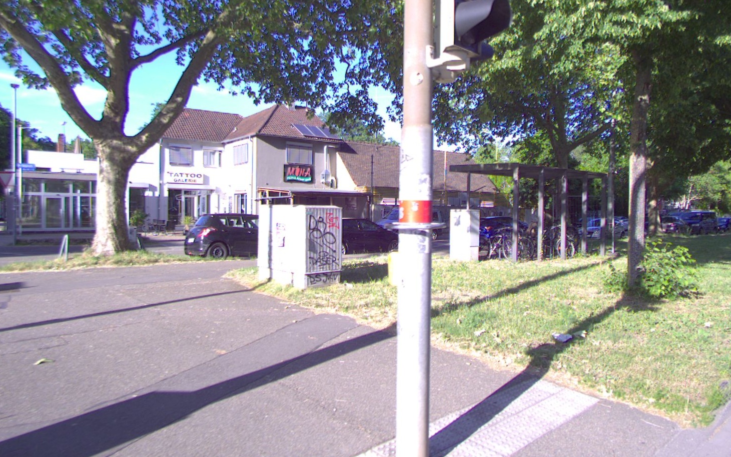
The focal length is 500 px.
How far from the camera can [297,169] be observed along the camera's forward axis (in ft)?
116

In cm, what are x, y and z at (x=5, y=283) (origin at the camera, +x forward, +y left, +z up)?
(945, 682, -100)

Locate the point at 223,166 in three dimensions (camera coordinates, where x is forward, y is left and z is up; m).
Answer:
(39.51, 11.32, 4.78)

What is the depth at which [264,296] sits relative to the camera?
7.98 meters

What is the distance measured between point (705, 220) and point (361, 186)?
2666 cm

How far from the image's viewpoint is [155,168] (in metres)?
36.6

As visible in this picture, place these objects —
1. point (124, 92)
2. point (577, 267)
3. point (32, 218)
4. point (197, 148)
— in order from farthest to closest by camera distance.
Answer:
point (197, 148), point (32, 218), point (124, 92), point (577, 267)

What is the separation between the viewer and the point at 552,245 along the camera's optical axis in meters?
15.4

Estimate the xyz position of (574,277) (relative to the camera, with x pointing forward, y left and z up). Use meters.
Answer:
(10.76, -4.52, -1.02)

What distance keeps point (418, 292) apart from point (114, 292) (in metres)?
5.02

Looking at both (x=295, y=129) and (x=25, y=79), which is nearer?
(x=25, y=79)

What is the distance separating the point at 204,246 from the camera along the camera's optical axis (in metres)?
14.2

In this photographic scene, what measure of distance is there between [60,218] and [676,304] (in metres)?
33.8

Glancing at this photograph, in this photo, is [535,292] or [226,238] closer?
[535,292]

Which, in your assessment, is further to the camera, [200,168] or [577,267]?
[200,168]

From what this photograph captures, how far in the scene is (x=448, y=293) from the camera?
850 cm

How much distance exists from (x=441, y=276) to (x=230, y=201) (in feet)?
96.3

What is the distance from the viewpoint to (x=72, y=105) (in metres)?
12.3

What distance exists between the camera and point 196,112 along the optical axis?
137 ft

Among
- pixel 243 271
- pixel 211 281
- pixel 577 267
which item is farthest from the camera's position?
pixel 577 267

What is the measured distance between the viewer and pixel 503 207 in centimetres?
4248

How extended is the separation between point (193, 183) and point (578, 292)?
34294mm

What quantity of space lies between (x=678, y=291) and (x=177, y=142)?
35.9 meters
